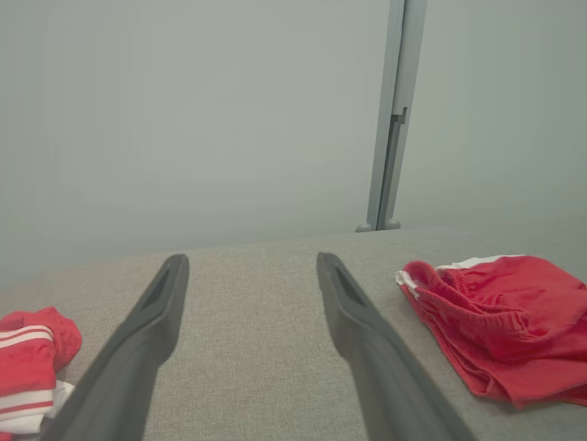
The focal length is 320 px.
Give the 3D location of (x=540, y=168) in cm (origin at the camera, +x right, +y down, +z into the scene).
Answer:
(60.6, -12.8, 85.2)

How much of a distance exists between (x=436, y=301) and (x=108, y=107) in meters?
0.629

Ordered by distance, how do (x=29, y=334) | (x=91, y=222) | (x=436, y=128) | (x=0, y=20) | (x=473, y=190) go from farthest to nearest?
1. (x=473, y=190)
2. (x=436, y=128)
3. (x=91, y=222)
4. (x=0, y=20)
5. (x=29, y=334)

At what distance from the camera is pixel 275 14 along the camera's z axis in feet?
1.954

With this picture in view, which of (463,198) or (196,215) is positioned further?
(463,198)

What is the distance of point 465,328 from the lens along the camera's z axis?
0.260 meters

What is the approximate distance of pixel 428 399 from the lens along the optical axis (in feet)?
0.195

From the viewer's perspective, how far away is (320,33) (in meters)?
0.626

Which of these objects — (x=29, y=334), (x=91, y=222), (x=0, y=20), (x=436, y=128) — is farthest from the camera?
(x=436, y=128)

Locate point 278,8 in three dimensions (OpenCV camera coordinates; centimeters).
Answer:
(-2.8, -37.7, 59.3)

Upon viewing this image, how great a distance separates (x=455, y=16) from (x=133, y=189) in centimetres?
73.1

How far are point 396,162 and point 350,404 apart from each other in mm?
639

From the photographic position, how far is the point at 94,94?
1.879 feet

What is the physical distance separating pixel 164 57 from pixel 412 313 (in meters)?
0.582

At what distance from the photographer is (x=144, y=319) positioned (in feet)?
0.237

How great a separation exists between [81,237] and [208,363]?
580mm

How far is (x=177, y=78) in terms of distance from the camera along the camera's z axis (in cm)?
59.8

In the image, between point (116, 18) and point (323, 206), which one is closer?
point (116, 18)

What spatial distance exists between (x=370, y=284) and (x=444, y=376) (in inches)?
4.90

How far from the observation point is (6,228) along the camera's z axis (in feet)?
2.045

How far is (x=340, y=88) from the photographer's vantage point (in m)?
0.676

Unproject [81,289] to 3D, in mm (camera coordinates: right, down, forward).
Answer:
(-264, 85, 369)

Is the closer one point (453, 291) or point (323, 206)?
point (453, 291)
